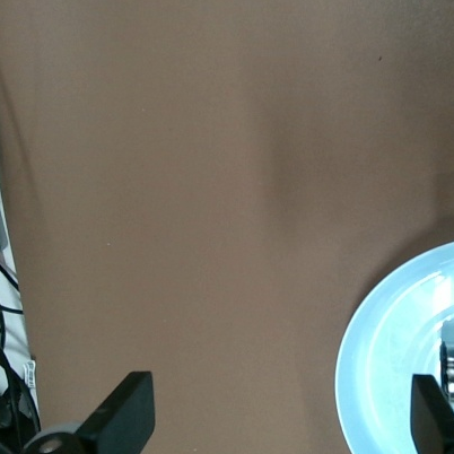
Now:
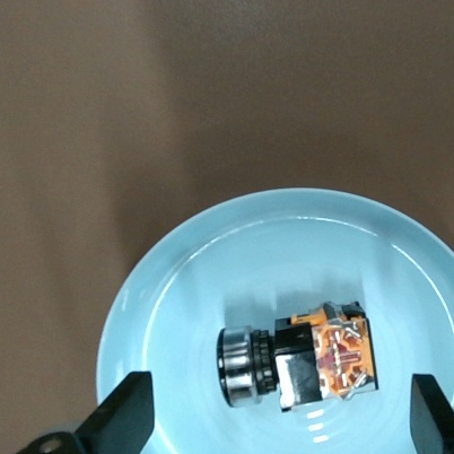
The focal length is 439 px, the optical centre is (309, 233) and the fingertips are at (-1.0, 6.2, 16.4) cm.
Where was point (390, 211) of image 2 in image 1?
out of view
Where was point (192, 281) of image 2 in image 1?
[420, 298]
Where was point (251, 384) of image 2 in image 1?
out of view
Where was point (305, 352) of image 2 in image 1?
out of view
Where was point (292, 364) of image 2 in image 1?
out of view
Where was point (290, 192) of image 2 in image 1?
out of view
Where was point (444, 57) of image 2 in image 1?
out of view
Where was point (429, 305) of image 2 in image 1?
out of view
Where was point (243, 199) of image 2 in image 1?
out of view
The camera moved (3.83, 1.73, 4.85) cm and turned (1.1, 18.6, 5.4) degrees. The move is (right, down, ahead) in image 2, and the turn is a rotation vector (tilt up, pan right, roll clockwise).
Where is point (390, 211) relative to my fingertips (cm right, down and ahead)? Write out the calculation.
Same point in image 1: out of view, so can't triangulate
Depth by eye ≈ 19.0 cm
Right of the camera = (x - centre x) × depth / focal length = (390 - 309) × 19.0 / 439 = 3.5 cm
Down from the camera = (y - centre y) × depth / focal length = (211 - 233) × 19.0 / 439 = -1.0 cm
From the fingertips = (right, down, depth) - fingertips = (3.5, -1.0, 19.0) - (-1.0, 6.2, 16.4) = (4.5, -7.2, 2.6) cm
If I closed now, would that point be between the fingertips? no
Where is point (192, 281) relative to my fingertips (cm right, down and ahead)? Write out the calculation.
Same point in image 1: (420, 298)
Lens distortion: small
Corrected for the turn = (420, 298) rotated by (-1.1, -18.6, -5.4) degrees = (281, 301)
Disparity in x = 281 - 192 = 89 px
Pixels from centre = 281 - 309 = -28 px
Depth = (focal length × move right - pixels from centre × move ahead) / disparity = (439 × 3.83 - (-28) × 4.85) / 89 = (1681.37 - (-135.8)) / 89 = 1817.17 / 89 = 20.4 cm
Right of the camera = (x - centre x) × depth / focal length = (192 - 309) × 20.4 / 439 = -5.4 cm
Down from the camera = (y - centre y) × depth / focal length = (281 - 233) × 20.4 / 439 = 2.2 cm
From the fingertips = (right, down, depth) - fingertips = (-5.4, 2.2, 20.4) - (-1.0, 6.2, 16.4) = (-4.4, -4.0, 4.0) cm
If I closed now, would that point be between the fingertips? no
